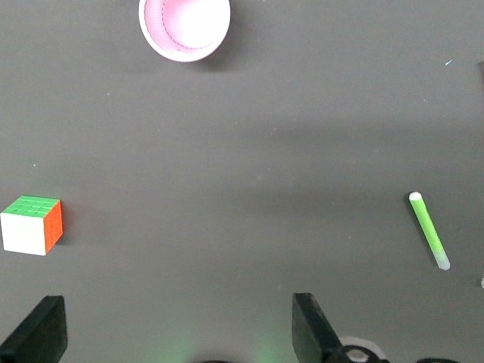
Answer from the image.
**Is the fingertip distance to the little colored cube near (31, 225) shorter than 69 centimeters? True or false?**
True.

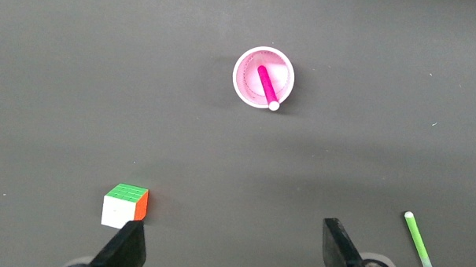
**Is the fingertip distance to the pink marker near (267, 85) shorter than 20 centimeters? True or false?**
False.

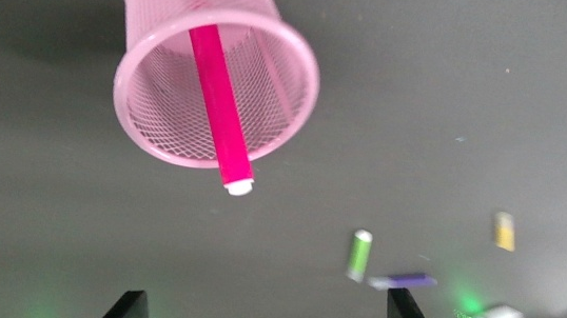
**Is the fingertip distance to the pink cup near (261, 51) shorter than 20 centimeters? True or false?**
True.

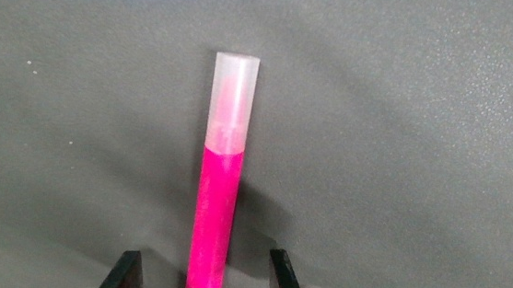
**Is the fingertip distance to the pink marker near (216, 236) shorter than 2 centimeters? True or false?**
False.

